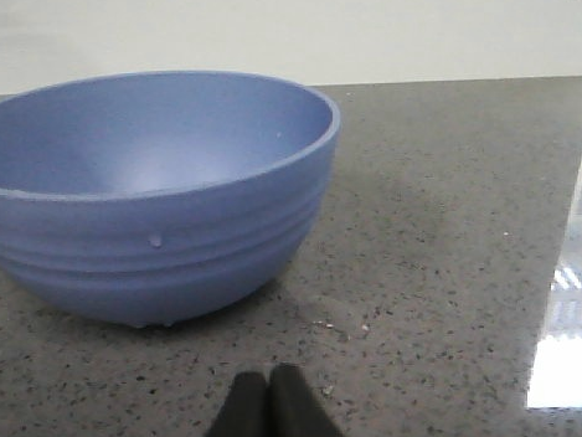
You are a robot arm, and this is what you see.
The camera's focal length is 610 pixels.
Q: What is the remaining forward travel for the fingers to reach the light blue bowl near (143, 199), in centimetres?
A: 6.6 centimetres
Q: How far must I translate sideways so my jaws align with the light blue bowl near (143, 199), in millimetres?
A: left by 35 millimetres
